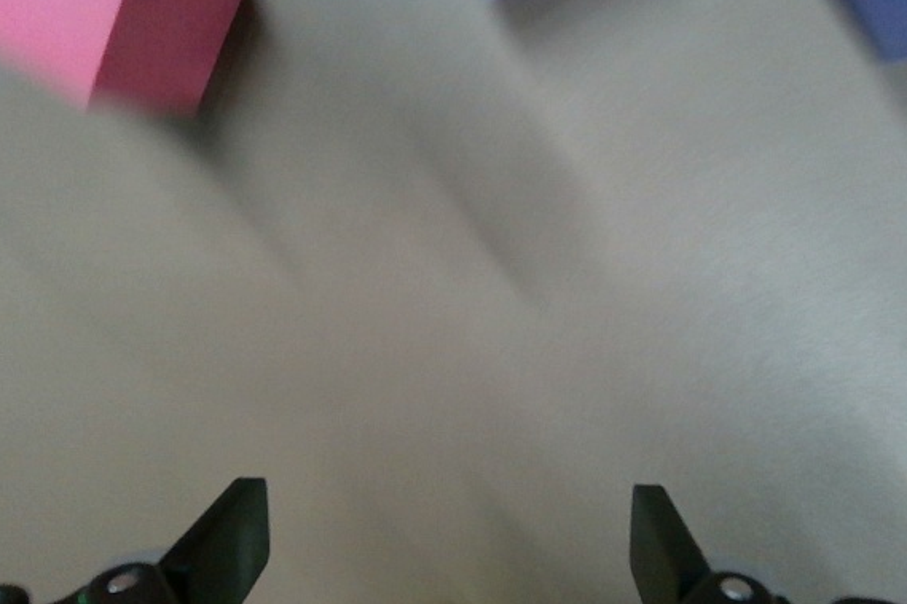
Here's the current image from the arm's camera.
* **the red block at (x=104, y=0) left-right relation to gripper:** left
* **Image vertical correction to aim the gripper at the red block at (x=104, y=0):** up
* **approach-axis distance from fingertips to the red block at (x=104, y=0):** 3.6 centimeters
